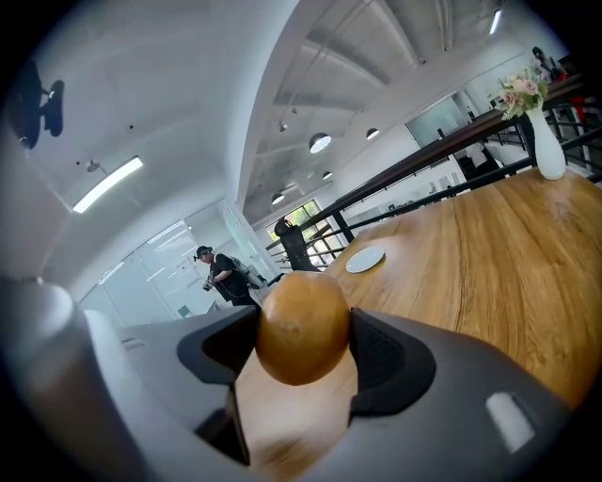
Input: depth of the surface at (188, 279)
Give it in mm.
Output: 2149 mm
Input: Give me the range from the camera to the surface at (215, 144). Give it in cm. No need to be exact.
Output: 216 cm
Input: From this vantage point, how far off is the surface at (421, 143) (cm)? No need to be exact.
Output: 366 cm
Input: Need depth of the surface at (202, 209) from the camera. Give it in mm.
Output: 2472 mm
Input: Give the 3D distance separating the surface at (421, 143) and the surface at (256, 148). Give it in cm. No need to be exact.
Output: 582 cm
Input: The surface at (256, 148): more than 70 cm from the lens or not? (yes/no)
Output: Yes
